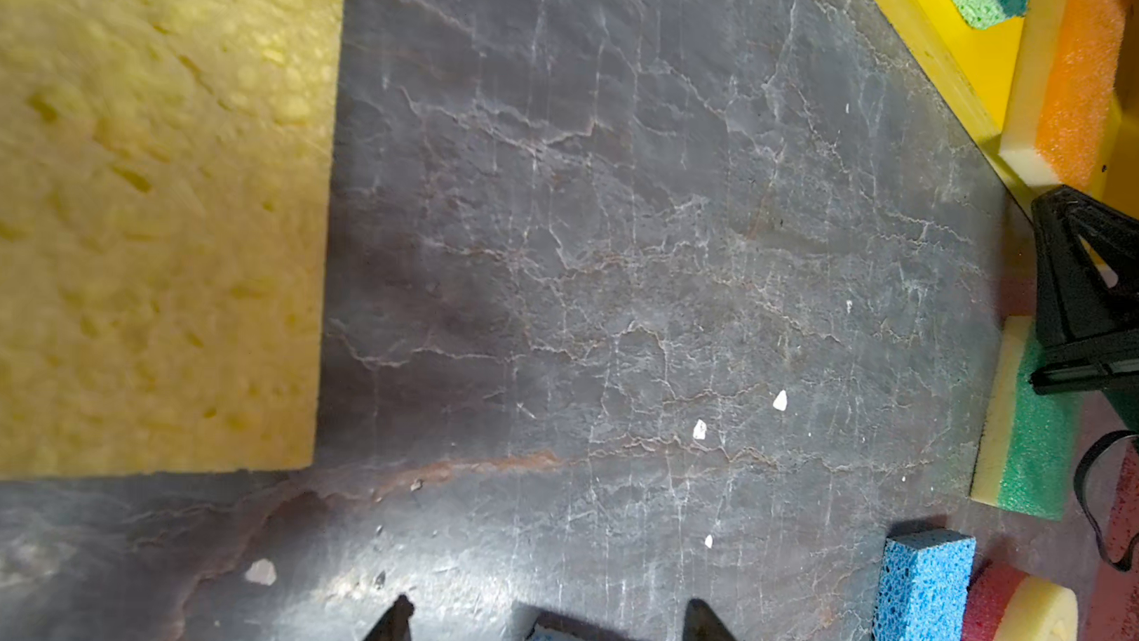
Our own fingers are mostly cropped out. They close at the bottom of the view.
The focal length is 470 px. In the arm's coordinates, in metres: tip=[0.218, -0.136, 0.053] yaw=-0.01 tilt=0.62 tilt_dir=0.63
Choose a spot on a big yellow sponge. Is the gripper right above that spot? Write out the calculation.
Big yellow sponge: pixel (97, 195)
Going straight down, the gripper lands at: (460, 534)
Offset right in the picture ≈ -0.068 m
Offset up in the picture ≈ 0.078 m
Picture right, in the arm's axes = (cos(yaw), sin(yaw)) = (cos(-0.01), sin(-0.01)) = (1.000, -0.010)
Picture up, in the arm's axes = (-sin(yaw), cos(yaw)) = (0.010, 1.000)
Move = offset right × picture right + offset up × picture up = -0.068 × (1.000, -0.010) + 0.078 × (0.010, 1.000) = (-0.067, 0.079) m
New position = tip + move = (0.218, -0.136) + (-0.067, 0.079) = (0.151, -0.057) m
Distance to move = √((-0.067)² + 0.079²) = 0.104 m
Lined up (within 0.02 m)? 0.104 ≥ 0.02, so no
